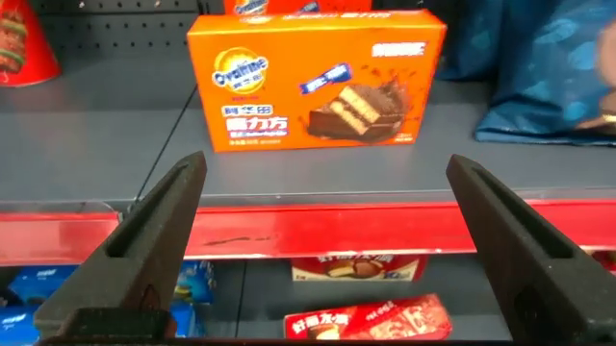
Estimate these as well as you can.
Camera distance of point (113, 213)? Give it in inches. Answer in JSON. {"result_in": 8.2}
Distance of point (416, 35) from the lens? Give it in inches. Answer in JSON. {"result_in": 8.1}
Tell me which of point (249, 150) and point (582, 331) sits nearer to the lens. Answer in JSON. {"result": "point (582, 331)"}
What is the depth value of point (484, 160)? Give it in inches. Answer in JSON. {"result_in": 9.6}
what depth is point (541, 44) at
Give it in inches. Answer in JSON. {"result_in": 9.7}
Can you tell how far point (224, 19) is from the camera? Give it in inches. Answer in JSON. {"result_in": 8.5}
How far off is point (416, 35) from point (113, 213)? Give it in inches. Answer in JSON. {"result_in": 9.2}
